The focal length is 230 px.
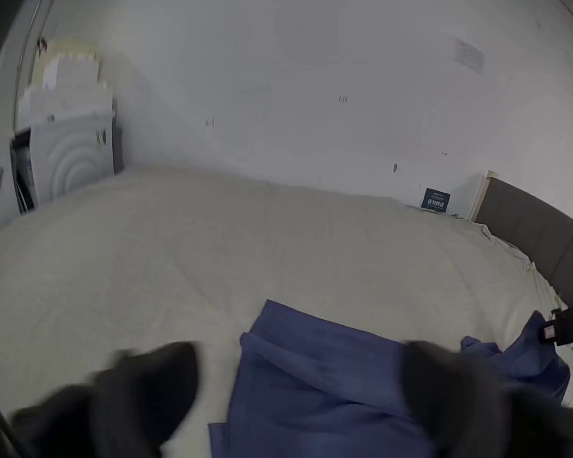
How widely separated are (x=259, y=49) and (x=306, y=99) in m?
0.353

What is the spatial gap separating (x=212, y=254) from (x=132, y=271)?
17.2 centimetres

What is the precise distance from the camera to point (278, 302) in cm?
35.7

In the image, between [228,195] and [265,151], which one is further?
[265,151]

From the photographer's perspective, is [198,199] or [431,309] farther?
[198,199]

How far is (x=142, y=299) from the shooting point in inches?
12.46

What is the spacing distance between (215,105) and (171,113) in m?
0.271

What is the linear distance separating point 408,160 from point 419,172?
9.9cm

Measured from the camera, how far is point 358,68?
86.4 cm

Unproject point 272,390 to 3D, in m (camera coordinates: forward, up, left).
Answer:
(0.226, -0.195, 0.020)

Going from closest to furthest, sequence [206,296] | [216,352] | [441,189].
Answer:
[216,352] < [206,296] < [441,189]

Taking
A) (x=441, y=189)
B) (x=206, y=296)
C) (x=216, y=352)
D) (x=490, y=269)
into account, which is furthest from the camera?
(x=441, y=189)

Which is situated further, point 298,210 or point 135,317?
point 298,210

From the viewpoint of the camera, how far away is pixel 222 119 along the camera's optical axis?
3.381 feet

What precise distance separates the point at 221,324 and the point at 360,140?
102.4 centimetres

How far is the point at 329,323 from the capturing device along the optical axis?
32.6cm

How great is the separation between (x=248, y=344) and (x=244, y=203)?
1.785ft

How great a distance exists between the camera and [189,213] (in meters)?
0.621

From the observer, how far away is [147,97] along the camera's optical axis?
98.6 cm

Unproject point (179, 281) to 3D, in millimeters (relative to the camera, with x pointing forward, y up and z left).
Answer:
(371, -93, 194)

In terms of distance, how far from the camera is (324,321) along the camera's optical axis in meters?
0.330

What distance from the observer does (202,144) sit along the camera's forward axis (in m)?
1.090

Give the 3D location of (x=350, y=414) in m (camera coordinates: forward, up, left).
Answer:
(0.196, -0.218, -0.072)
